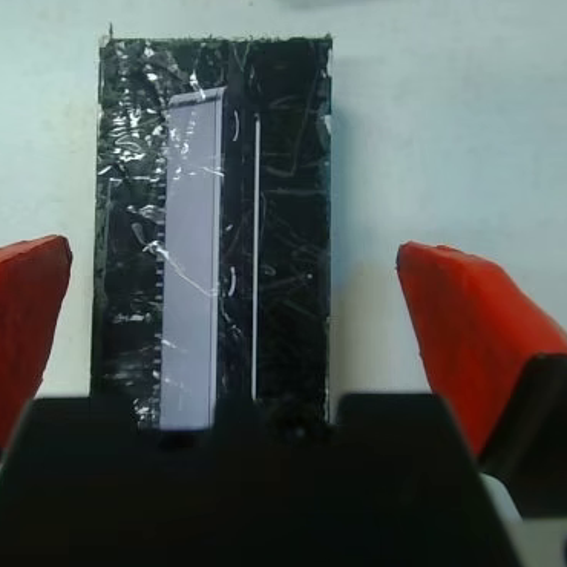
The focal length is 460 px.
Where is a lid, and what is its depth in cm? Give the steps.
Pixel: (216, 213)
Opposite edges: (158, 257), (218, 258)
Span in the image = √((218 − 158)² + (258 − 257)²) = 60 px
Physical span ≈ 1.3 cm
Distance = focal length × physical span / span in the image = 460 × 1.3 / 60 = 10.0 cm
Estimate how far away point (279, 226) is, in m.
0.100
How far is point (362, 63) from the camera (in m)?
0.131
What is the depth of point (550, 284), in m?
0.127
